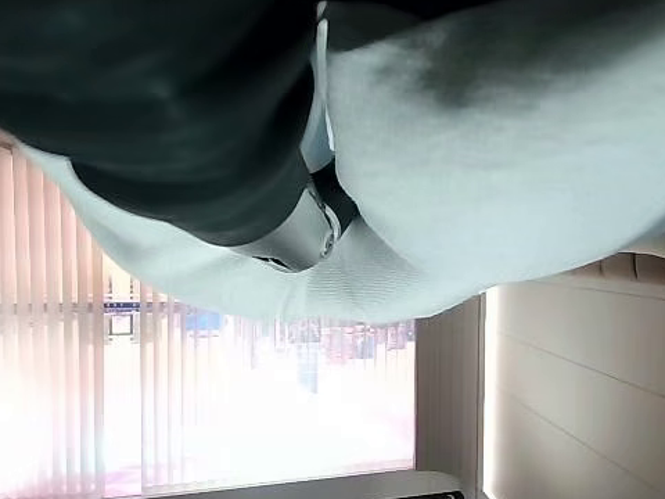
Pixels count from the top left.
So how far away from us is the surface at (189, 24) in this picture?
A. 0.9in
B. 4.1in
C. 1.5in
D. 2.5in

D

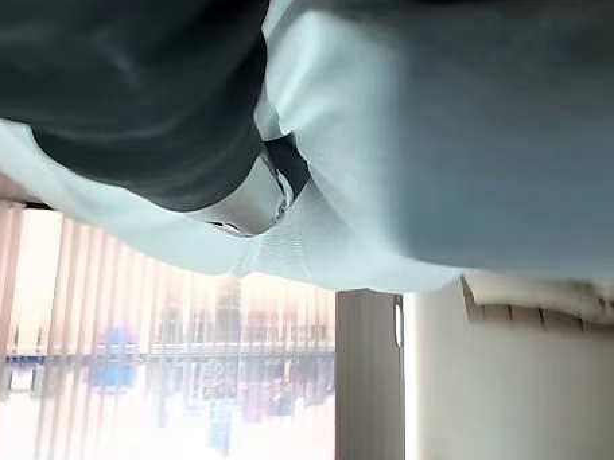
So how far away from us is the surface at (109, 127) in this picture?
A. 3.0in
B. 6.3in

A

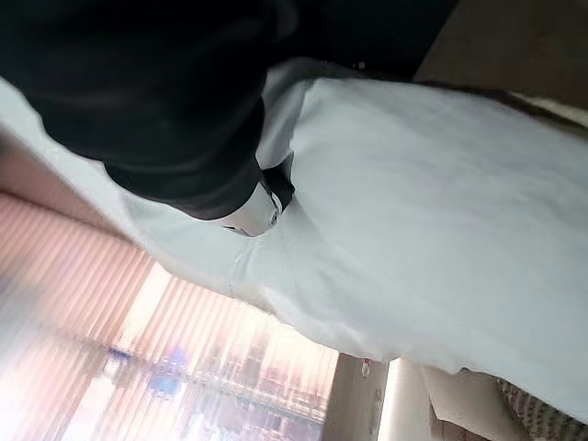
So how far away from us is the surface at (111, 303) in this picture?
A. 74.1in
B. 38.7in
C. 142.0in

A

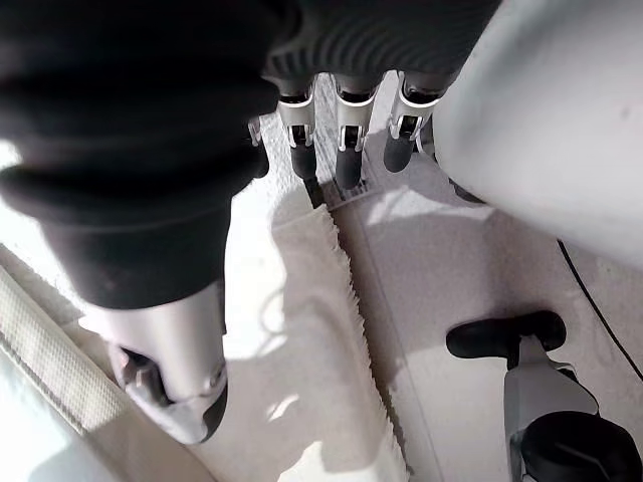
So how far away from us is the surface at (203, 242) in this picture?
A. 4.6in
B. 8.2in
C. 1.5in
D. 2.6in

D

